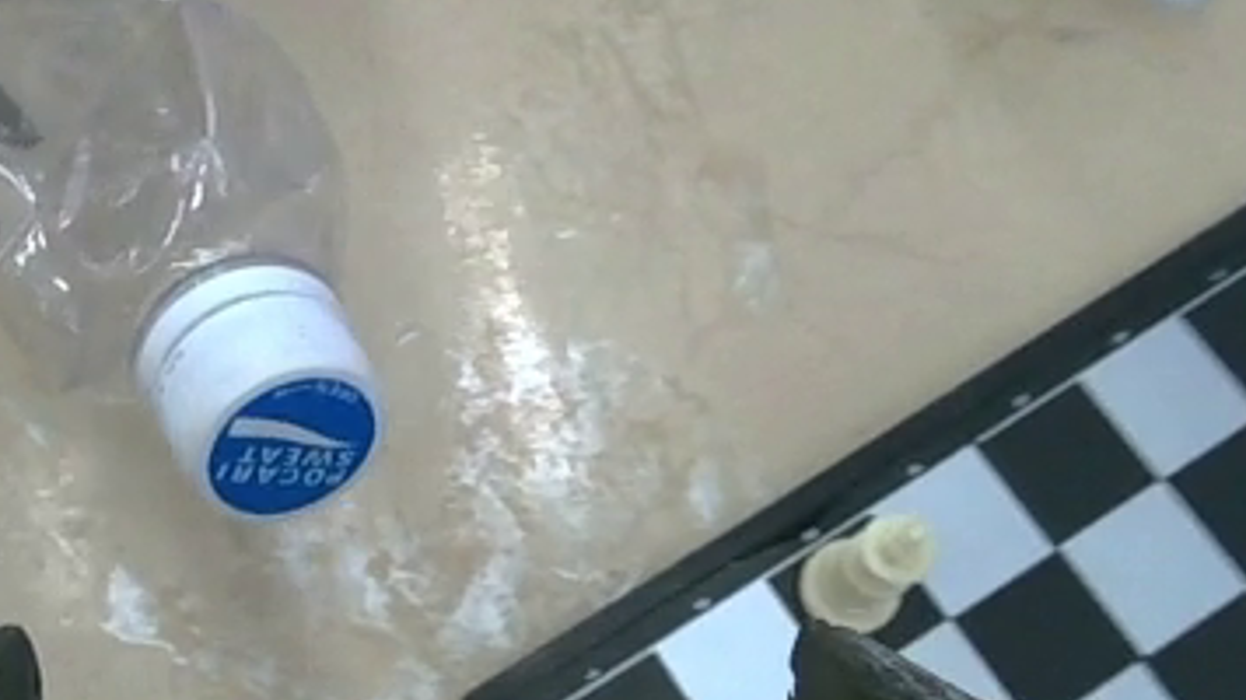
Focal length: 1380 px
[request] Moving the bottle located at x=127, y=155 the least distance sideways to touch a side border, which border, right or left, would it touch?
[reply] left
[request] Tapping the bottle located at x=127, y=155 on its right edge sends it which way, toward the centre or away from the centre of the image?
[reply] away from the centre
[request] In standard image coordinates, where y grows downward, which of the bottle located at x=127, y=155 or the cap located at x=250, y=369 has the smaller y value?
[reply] the bottle
